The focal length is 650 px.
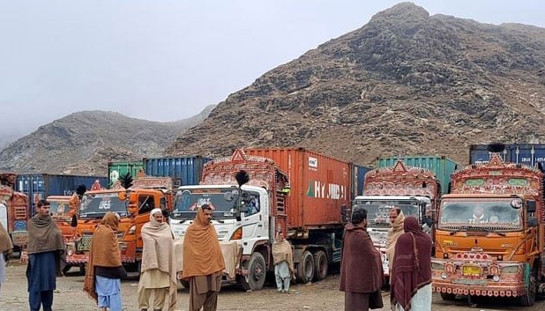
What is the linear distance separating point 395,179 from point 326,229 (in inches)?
99.5

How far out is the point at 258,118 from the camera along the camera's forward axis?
6810 cm

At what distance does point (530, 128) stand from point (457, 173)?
44996 millimetres

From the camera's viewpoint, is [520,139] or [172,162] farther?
[520,139]

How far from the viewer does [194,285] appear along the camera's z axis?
822cm

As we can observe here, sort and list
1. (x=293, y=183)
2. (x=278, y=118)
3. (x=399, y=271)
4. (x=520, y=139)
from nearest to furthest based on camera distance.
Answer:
(x=399, y=271), (x=293, y=183), (x=520, y=139), (x=278, y=118)

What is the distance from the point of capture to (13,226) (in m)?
22.2

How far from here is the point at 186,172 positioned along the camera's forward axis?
19.4m

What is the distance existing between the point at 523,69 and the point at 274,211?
69.2m

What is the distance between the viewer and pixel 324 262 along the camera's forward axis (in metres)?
17.0

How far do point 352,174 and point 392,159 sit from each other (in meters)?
1.70

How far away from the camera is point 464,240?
11.6 metres

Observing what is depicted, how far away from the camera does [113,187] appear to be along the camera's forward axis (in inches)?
754

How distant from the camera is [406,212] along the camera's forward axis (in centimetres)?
1416

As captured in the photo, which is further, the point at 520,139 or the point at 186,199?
the point at 520,139

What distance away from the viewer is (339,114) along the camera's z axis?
63491mm

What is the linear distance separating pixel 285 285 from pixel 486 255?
14.6 feet

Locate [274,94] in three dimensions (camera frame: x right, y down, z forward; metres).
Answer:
(0.25, -6.86, 73.51)

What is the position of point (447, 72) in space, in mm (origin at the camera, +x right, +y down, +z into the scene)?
(18423, -8722, 68617)

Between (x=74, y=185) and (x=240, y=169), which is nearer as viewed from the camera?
(x=240, y=169)

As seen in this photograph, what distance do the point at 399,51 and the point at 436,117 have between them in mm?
18509

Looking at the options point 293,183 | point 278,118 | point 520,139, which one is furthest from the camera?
point 278,118

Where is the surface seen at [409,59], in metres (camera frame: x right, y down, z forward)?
(15.51, -10.87, 73.76)
